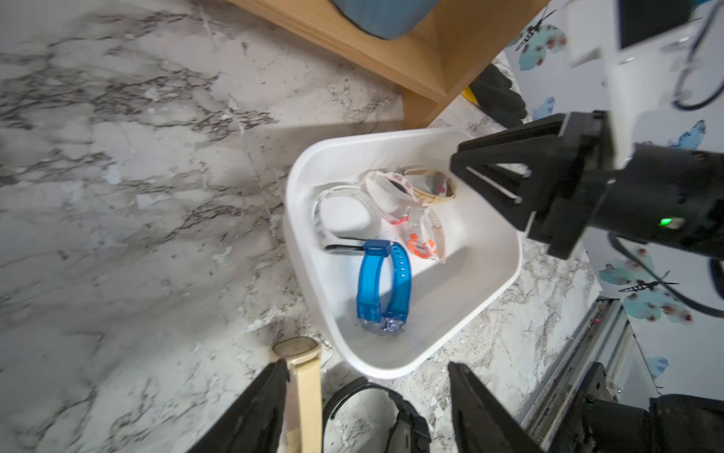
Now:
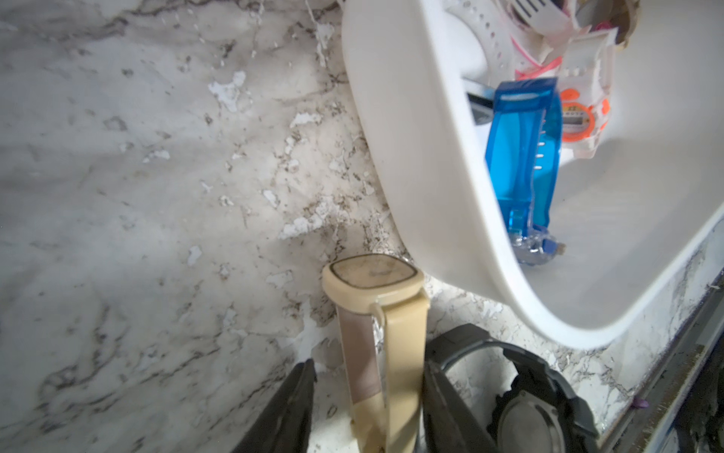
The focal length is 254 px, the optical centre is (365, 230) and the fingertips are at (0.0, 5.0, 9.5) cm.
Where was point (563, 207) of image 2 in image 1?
[430, 294]
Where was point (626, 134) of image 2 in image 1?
[470, 243]
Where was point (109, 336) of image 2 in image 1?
[149, 395]
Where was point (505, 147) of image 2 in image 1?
[370, 273]
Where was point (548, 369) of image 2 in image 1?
[402, 399]
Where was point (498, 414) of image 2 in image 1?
[389, 440]
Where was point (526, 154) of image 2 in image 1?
[377, 278]
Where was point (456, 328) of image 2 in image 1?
[354, 380]
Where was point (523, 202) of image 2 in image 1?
[376, 305]
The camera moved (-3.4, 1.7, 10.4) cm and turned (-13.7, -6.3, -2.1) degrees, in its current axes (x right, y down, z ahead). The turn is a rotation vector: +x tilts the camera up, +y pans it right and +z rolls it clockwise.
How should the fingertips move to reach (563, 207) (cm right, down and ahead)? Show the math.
Match in image 1: (430, 294)
Lens distortion: small
With the camera's turn undone = (430, 294) rotated by (13.7, 6.3, 2.1) degrees = (457, 236)
Shift in x = 457 - 563 = -106 px
Pixels from centre = 457 - 365 = 92 px
Depth = (focal length × move right - pixels from centre × move ahead) / shift = (254 × (-3.4) - 92 × 10.4) / (-106) = (-863.6 - 956.8) / (-106) = -1820.4 / (-106) = 17.2 cm
Right of the camera = (x - centre x) × depth / focal length = (563 - 365) × 17.2 / 254 = 13.4 cm
Down from the camera = (y - centre y) × depth / focal length = (207 - 230) × 17.2 / 254 = -1.6 cm
Offset = (right, down, depth) - fingertips = (13.4, -1.6, 17.2) - (0.0, 5.0, 9.5) = (13.4, -6.6, 7.7) cm
Is that point where the fingertips would close? no
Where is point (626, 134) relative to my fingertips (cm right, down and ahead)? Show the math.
Match in image 1: (470, 243)
Lens distortion: small
With the camera's turn undone = (470, 243) rotated by (13.7, 6.3, 2.1) degrees = (507, 185)
Shift in x = 507 - 626 = -119 px
Pixels from centre = 507 - 365 = 142 px
Depth = (focal length × move right - pixels from centre × move ahead) / shift = (254 × (-3.4) - 142 × 10.4) / (-119) = (-863.6 - 1476.8) / (-119) = -2340.4 / (-119) = 19.7 cm
Right of the camera ≈ 20.3 cm
Down from the camera ≈ -7.1 cm
Offset = (right, down, depth) - fingertips = (20.3, -7.1, 19.7) - (0.0, 5.0, 9.5) = (20.3, -12.1, 10.2) cm
Is that point where the fingertips would close? no
